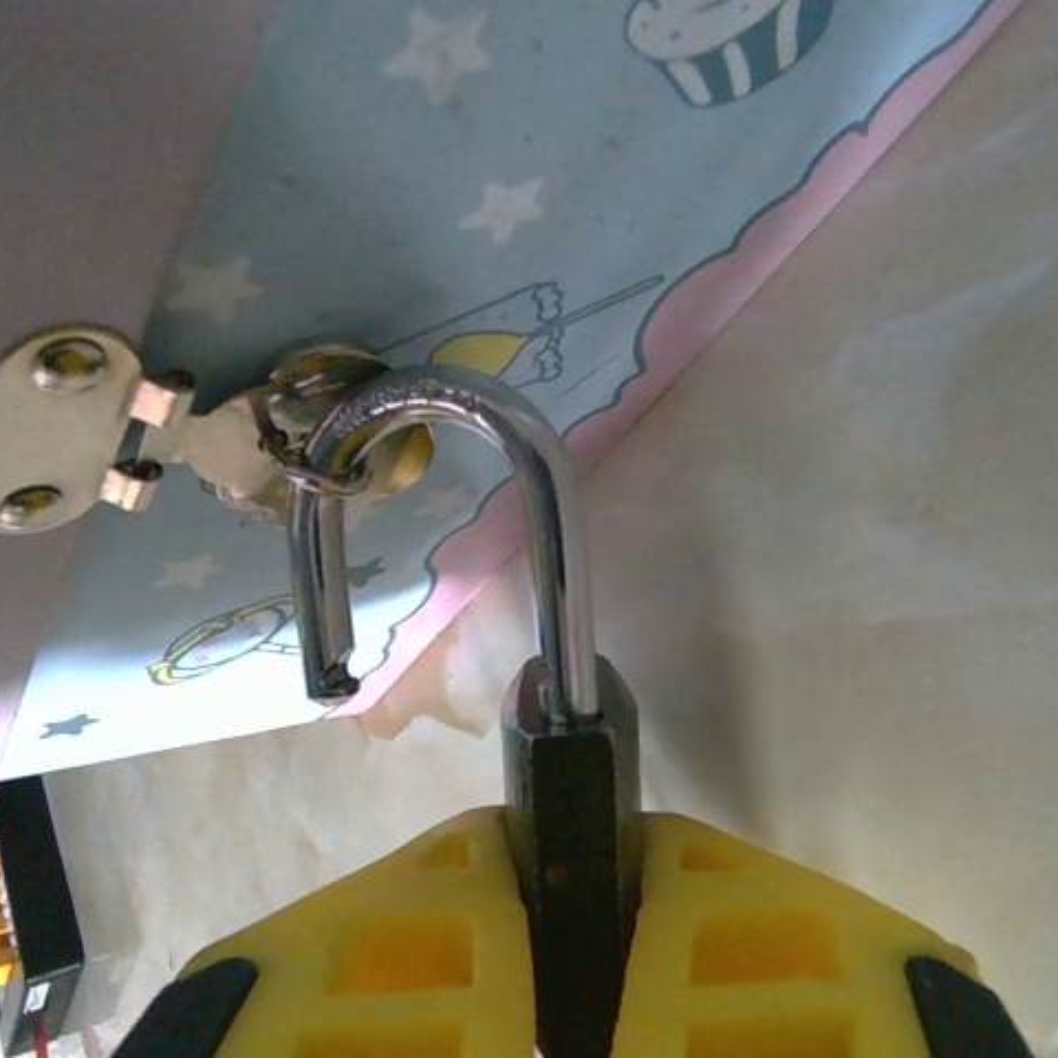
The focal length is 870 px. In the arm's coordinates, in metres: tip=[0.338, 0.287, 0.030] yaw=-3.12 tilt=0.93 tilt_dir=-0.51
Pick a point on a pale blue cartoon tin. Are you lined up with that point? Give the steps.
Pale blue cartoon tin: at (395, 199)
Going straight down, the gripper lands at: (670, 825)
Gap right in the picture ≈ 0.013 m, ignoring height (the point only appears left of the landing spot because of the viewpoint)
Gap up in the picture ≈ 0.062 m
Picture right, in the arm's axes = (cos(yaw), sin(yaw)) = (cos(-3.12), sin(-3.12)) = (-1.000, -0.022)
Picture up, in the arm's axes = (-sin(yaw), cos(yaw)) = (0.022, -1.000)
Move = gap right × picture right + gap up × picture up = 0.013 × (-1.000, -0.022) + 0.062 × (0.022, -1.000) = (-0.012, -0.062) m
Target = tip + move = (0.338, 0.287) + (-0.012, -0.062) = (0.326, 0.225) m
Distance to move = √((-0.012)² + (-0.062)²) = 0.063 m
Lined up (within 0.02 m)? 0.063 ≥ 0.02, so no
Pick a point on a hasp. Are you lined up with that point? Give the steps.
Hasp: at (318, 430)
Going straight down, the gripper lands at: (670, 825)
Gap right in the picture ≈ 0.000 m
Gap up in the picture ≈ 0.046 m
Picture right, in the arm's axes = (cos(yaw), sin(yaw)) = (cos(-3.12), sin(-3.12)) = (-1.000, -0.022)
Picture up, in the arm's axes = (-sin(yaw), cos(yaw)) = (0.022, -1.000)
Move = gap right × picture right + gap up × picture up = 0.000 × (-1.000, -0.022) + 0.046 × (0.022, -1.000) = (0.001, -0.046) m
Target = tip + move = (0.338, 0.287) + (0.001, -0.046) = (0.339, 0.241) m
Distance to move = √(0.001² + (-0.046)²) = 0.046 m
Lined up (within 0.02 m)? 0.046 ≥ 0.02, so no
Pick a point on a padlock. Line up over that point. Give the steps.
Padlock: at (571, 803)
Going straight down, the gripper lands at: (670, 825)
Gap right in the picture ≈ 0.015 m, ignoring height (the point only appears left of the landing spot because of the viewpoint)
Gap up in the picture ≈ 0.014 m
Picture right, in the arm's axes = (cos(yaw), sin(yaw)) = (cos(-3.12), sin(-3.12)) = (-1.000, -0.022)
Picture up, in the arm's axes = (-sin(yaw), cos(yaw)) = (0.022, -1.000)
Move = gap right × picture right + gap up × picture up = 0.015 × (-1.000, -0.022) + 0.014 × (0.022, -1.000) = (-0.015, -0.014) m
Target = tip + move = (0.338, 0.287) + (-0.015, -0.014) = (0.323, 0.273) m
Distance to move = √((-0.015)² + (-0.014)²) = 0.021 m
Lined up to begin with (within 0.02 m)? 0.021 ≥ 0.02, so no
